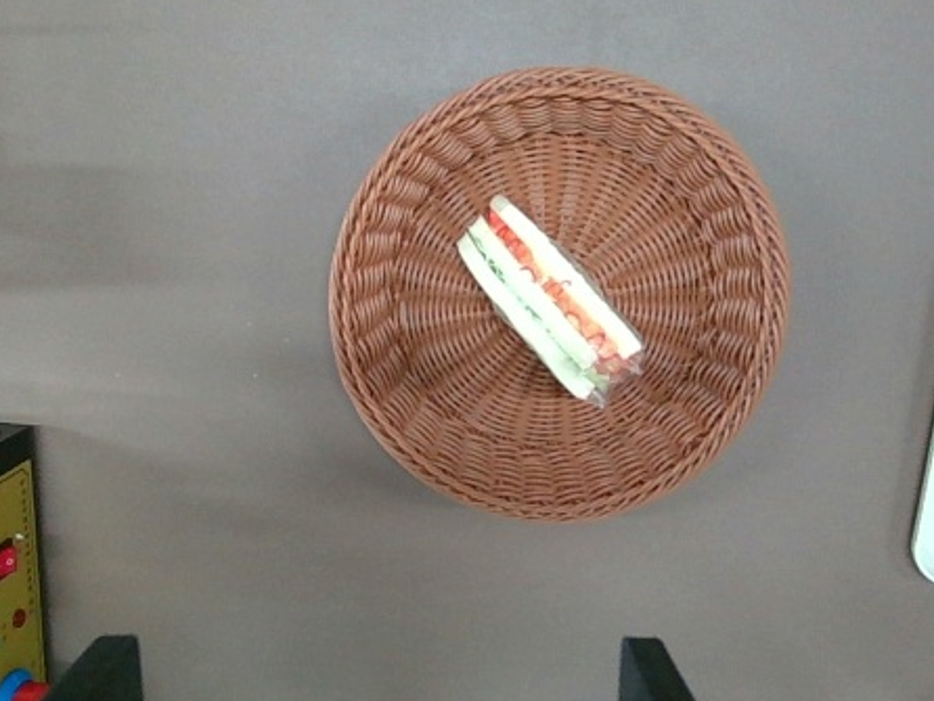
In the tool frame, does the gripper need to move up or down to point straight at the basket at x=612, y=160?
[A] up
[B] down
[A]
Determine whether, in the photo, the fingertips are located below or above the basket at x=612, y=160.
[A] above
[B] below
[B]
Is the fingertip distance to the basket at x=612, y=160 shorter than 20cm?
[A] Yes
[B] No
[B]
